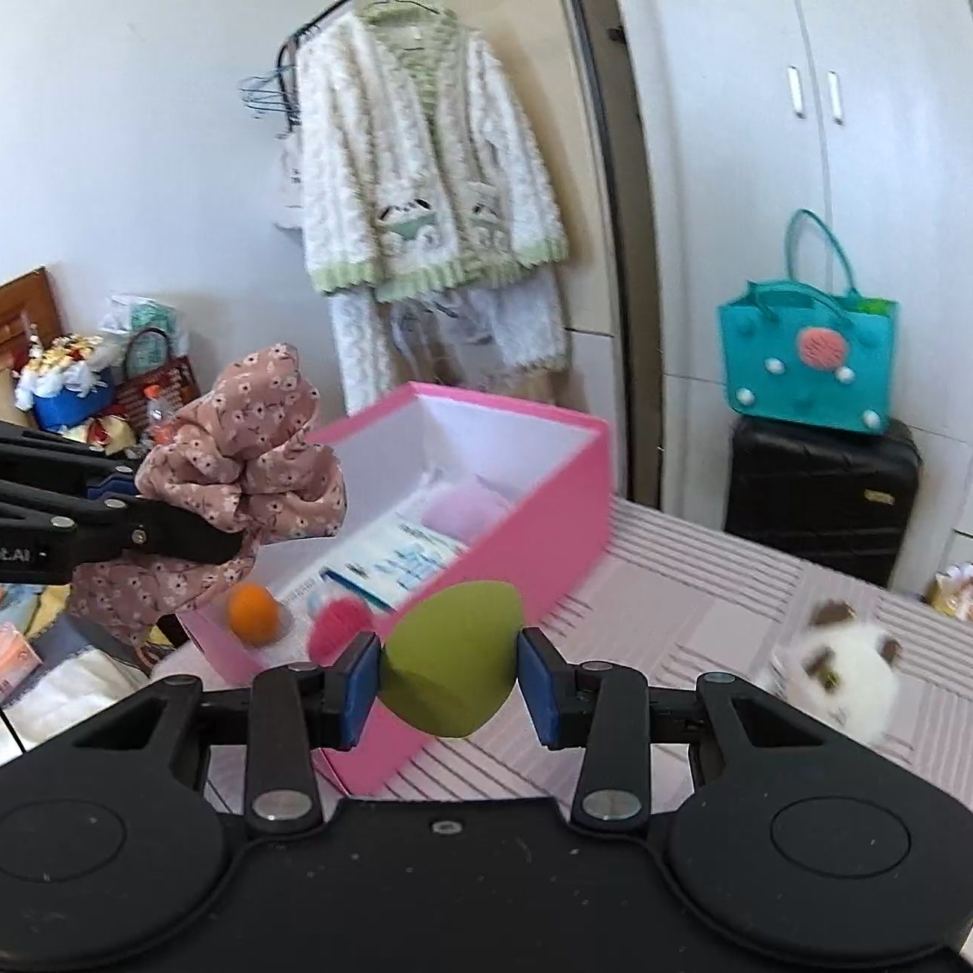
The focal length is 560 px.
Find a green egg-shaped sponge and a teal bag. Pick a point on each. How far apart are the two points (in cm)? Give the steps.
Green egg-shaped sponge: pixel (450, 653), depth ≈ 13.7 cm
Teal bag: pixel (807, 356), depth ≈ 70.6 cm
Difference across the image ≈ 62.8 cm
Depth difference = 70.6 − 13.7 = 56.9 cm
Straight-line distance = √(difference across the image² + depth difference²) = √(62.8² + 56.9²) = 84.7 cm
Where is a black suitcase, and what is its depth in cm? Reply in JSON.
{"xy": [832, 498], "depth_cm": 75.7}
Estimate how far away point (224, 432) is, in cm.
17.7
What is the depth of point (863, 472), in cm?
70.3
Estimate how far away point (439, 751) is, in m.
0.31
